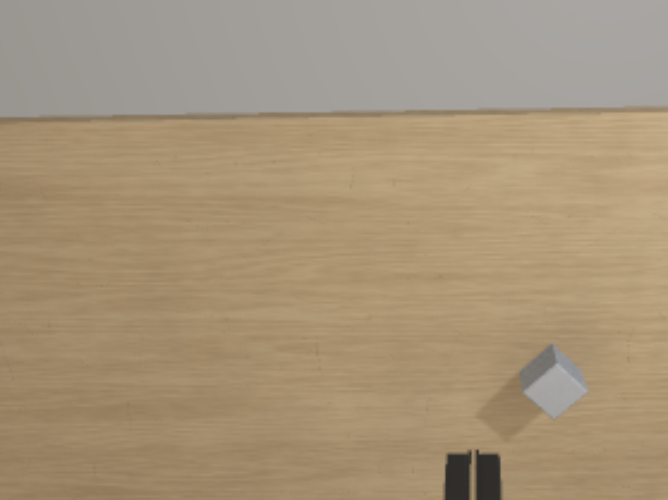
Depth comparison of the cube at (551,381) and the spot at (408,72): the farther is the spot at (408,72).
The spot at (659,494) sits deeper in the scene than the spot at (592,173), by 0.063m.
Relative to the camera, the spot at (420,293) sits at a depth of 0.457m.
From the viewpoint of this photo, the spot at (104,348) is 0.515m away.
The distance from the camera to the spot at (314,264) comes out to 0.465m.
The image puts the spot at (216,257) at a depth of 0.476m.
